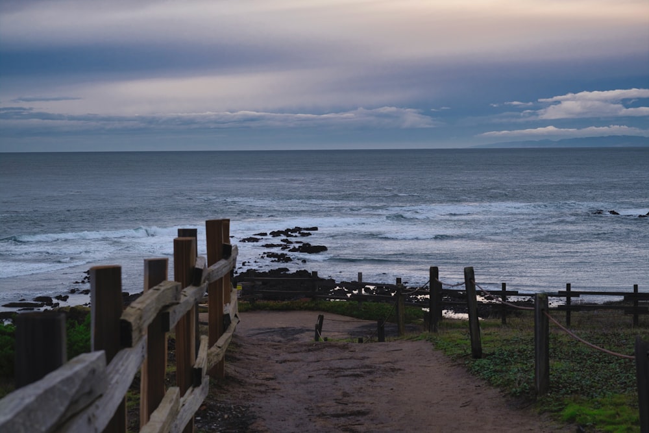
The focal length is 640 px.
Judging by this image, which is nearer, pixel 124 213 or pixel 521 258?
pixel 521 258

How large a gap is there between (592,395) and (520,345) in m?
3.38

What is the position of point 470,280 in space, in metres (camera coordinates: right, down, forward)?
(2.46, 1.08, 10.77)

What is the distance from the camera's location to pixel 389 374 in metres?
10.4

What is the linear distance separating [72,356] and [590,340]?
28.4 feet

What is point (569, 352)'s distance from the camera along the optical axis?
10211 millimetres

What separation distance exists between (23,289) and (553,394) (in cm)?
3000

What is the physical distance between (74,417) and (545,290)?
3061 cm

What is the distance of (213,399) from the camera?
7.85 m

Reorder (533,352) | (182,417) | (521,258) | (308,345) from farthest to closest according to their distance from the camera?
(521,258)
(308,345)
(533,352)
(182,417)

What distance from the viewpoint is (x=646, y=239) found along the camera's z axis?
155ft

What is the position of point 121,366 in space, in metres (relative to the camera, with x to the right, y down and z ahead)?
(-1.00, 0.74, 3.16)

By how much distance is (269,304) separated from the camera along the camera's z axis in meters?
26.4

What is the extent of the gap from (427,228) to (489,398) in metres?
48.2

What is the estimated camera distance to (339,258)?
4250cm

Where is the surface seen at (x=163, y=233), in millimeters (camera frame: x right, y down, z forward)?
(-13580, 1421, 53875)

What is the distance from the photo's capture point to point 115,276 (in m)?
3.20

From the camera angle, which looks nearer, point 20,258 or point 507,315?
point 507,315

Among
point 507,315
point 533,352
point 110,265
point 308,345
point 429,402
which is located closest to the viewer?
point 110,265

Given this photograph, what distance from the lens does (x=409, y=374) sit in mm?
10344

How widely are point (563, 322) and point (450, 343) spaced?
9.12 meters

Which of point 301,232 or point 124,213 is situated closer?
point 301,232

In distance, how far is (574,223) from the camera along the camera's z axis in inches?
2288
